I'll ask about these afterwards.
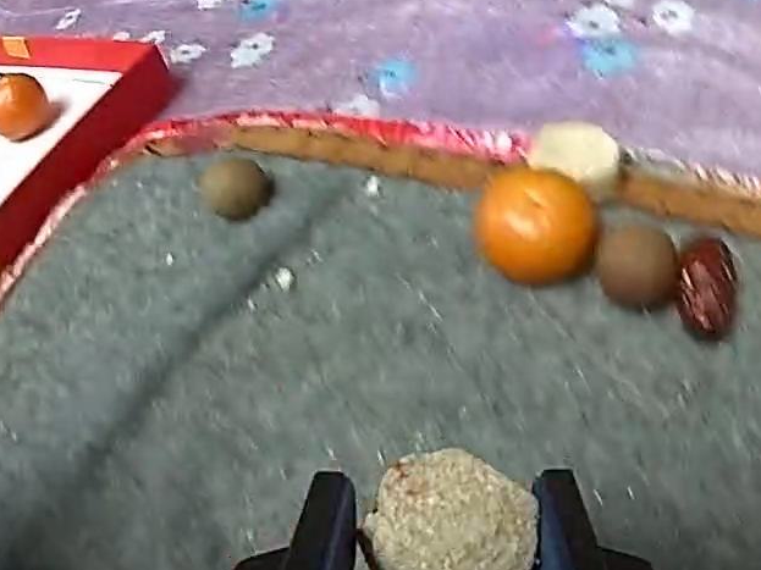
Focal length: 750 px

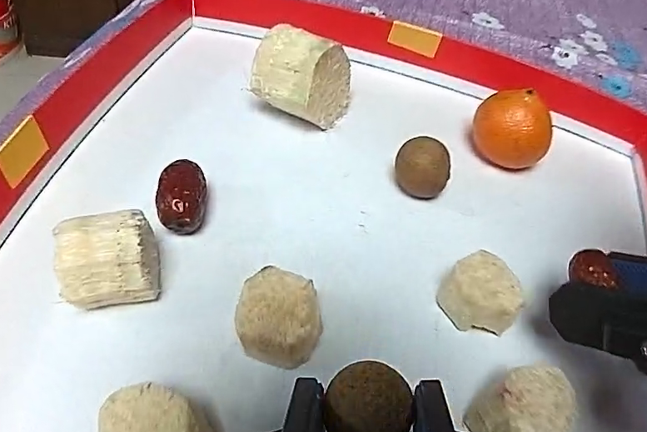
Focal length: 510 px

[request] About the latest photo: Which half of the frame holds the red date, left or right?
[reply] left
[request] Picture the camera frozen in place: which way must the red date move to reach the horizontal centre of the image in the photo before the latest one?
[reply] left
